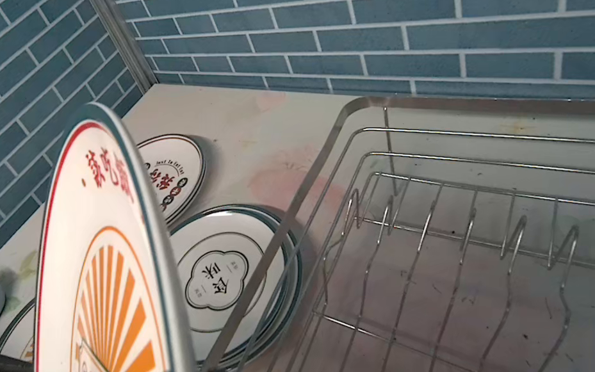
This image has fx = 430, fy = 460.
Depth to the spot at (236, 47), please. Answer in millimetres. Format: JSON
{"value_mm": 746}
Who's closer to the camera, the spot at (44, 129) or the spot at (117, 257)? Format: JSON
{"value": "spot at (117, 257)"}
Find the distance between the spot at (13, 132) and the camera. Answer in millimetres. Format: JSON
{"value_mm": 687}
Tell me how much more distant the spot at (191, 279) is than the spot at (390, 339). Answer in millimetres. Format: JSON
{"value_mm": 73}
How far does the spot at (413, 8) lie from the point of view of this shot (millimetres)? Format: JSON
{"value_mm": 569}
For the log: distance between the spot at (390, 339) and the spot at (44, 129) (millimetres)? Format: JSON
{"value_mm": 678}
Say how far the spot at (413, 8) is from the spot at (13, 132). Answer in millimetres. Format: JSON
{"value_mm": 671}
